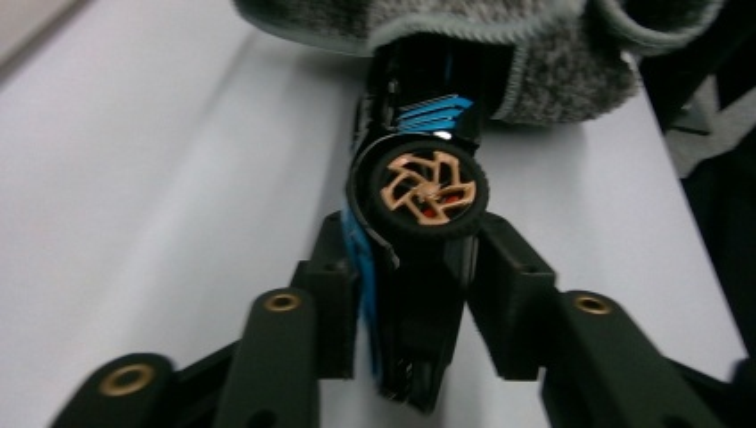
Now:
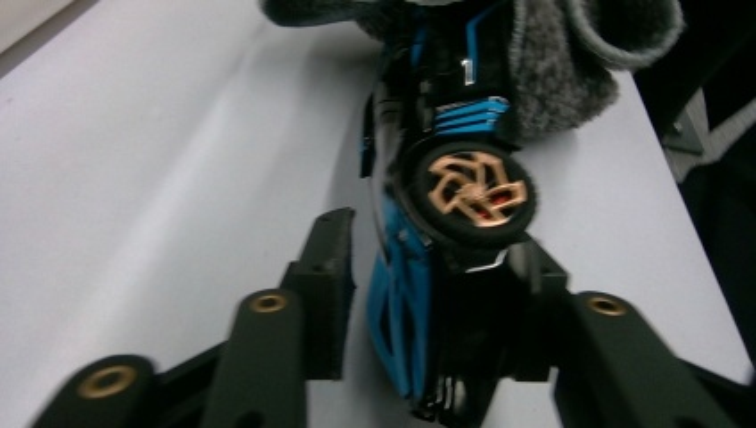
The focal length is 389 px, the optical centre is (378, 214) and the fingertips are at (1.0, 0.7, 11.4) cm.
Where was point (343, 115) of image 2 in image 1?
[333, 118]
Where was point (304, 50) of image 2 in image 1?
[294, 54]
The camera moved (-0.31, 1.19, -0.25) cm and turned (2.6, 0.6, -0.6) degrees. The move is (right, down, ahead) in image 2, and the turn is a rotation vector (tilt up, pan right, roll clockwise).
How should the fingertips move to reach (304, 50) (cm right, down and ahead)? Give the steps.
Match in image 1: (294, 54)
Lens distortion: small
Corrected for the turn = (294, 54) rotated by (-2.6, -0.6, 0.6) degrees = (293, 73)
Disparity in y = 73 − 50 = 23 px
Pixels from centre = 73 − 214 = -141 px
Depth = (focal length × move down − pixels from centre × move ahead) ÷ disparity = (389 × 1.19 − (-141) × (-0.25)) ÷ 23 = (462.91 − 35.25) ÷ 23 = 427.66 ÷ 23 = 18.6 cm
Right of the camera = (x − centre x) × depth ÷ focal length = (304 − 378) × 18.6 ÷ 389 = -3.5 cm
Down from the camera = (y − centre y) × depth ÷ focal length = (50 − 214) × 18.6 ÷ 389 = -7.8 cm
From the fingertips = (right, down, depth) − fingertips = (-3.5, -7.8, 18.6) − (1.0, 0.7, 11.4) = (-4.5, -8.5, 7.2) cm
Would the fingertips close on that exact spot? no
